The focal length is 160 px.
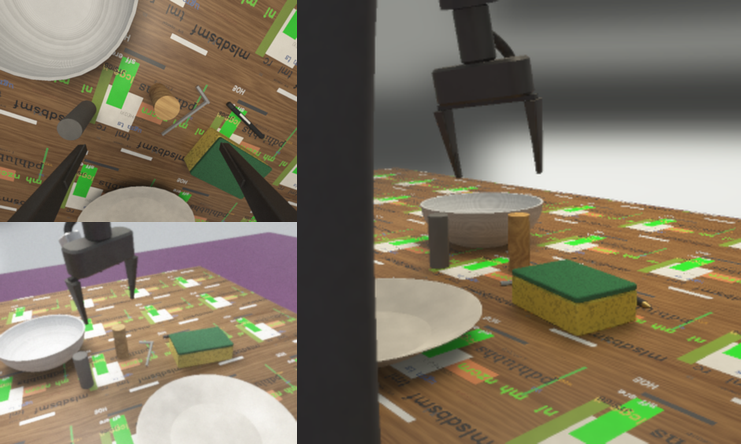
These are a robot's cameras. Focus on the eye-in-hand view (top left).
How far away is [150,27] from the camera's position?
19.9 centimetres

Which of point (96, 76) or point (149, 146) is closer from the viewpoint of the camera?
point (96, 76)

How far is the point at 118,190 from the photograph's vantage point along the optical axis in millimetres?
255

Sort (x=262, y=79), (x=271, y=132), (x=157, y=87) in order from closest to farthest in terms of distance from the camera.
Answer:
(x=157, y=87)
(x=262, y=79)
(x=271, y=132)

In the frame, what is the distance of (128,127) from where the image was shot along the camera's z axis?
0.803ft

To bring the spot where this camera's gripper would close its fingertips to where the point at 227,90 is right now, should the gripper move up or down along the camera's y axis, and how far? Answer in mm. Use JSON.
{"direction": "up", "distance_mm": 58}

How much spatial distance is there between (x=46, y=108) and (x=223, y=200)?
0.356 metres

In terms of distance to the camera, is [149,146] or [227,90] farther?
[149,146]

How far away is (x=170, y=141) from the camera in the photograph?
259 millimetres

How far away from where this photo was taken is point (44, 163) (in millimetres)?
255

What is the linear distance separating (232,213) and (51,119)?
0.389m

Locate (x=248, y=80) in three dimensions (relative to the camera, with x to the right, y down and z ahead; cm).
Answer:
(14.7, -4.5, 23.4)

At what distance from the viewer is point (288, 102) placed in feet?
0.826

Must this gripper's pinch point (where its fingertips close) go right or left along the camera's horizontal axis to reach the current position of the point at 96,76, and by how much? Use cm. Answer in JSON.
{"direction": "left", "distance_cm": 7.4}

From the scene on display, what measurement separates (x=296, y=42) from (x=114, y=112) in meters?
0.273

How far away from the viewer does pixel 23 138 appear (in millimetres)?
238

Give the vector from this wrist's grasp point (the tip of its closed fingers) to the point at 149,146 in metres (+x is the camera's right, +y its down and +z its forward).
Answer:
(0.000, 0.031, 0.138)

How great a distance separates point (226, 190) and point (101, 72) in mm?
264

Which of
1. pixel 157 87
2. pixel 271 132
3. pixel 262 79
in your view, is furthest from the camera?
pixel 271 132

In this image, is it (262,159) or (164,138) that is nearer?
(164,138)

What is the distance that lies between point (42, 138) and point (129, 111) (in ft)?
0.450

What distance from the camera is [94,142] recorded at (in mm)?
249

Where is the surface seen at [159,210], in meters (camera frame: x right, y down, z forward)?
(0.022, 0.193, 0.307)

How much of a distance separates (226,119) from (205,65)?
0.315 feet

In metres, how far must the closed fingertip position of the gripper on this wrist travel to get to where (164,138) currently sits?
0.138

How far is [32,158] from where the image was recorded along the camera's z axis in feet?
0.822

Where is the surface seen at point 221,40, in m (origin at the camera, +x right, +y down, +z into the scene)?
(0.097, -0.094, 0.211)
